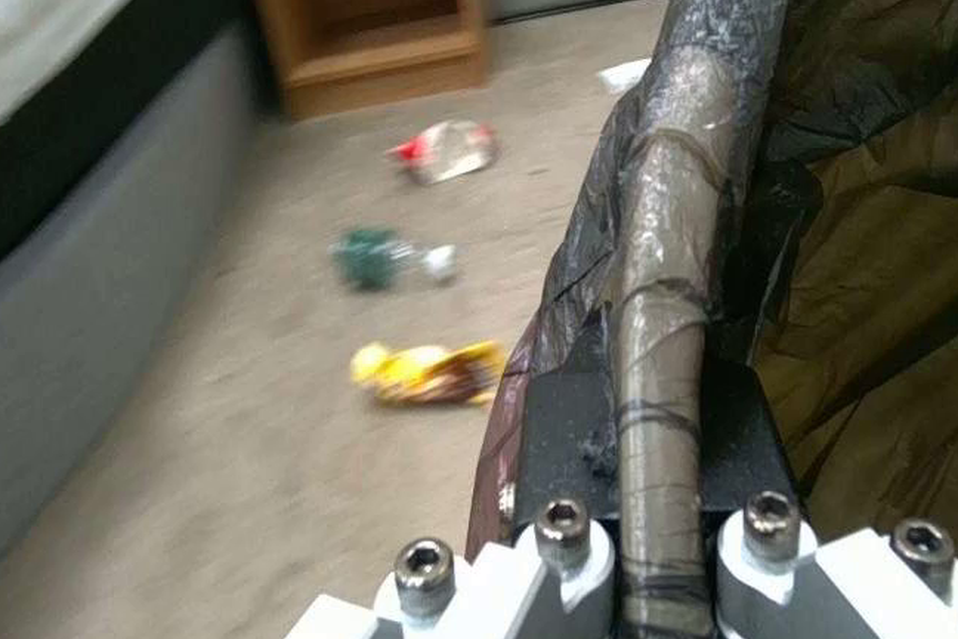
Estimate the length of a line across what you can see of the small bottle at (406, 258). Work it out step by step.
Actual span ≈ 16.0 cm
Edge pixels: (333, 258), (454, 258)
Span in the image = 454 - 333 = 121 px
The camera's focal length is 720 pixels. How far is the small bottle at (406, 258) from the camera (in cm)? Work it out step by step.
Depth = focal length · actual span / span in the image = 720 · 16.0 / 121 = 95.2 cm
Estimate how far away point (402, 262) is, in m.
0.97
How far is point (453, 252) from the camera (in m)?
1.00
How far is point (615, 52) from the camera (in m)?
1.39
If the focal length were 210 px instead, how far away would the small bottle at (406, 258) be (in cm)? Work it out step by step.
Depth = focal length · actual span / span in the image = 210 · 16.0 / 121 = 27.8 cm
